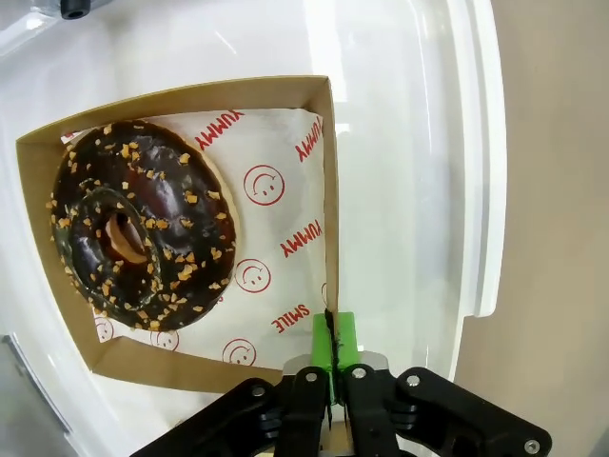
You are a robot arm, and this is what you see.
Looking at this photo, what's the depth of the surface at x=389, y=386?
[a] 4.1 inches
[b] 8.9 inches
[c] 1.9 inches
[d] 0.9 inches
a

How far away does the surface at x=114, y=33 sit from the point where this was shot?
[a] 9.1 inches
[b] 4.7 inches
b

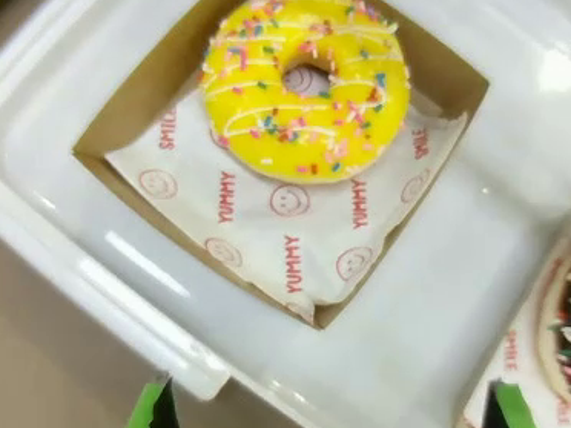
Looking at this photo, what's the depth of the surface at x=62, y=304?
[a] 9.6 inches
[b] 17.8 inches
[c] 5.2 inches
a

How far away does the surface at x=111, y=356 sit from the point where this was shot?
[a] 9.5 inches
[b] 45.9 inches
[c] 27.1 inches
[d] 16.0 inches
a

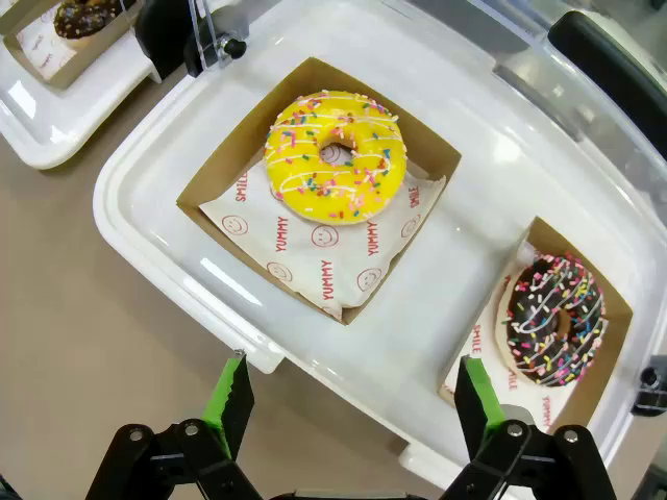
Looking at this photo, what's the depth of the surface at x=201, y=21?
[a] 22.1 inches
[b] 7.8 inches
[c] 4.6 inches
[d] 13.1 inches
b

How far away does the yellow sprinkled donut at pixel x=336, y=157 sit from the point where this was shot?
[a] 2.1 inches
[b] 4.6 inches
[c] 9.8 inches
c

